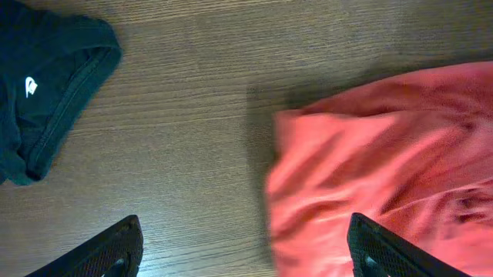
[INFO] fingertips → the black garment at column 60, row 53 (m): 0.24
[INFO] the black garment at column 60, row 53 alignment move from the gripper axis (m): left: 0.17 and up: 0.04
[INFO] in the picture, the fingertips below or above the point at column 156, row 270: above
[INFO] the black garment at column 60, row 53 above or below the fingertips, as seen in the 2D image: above
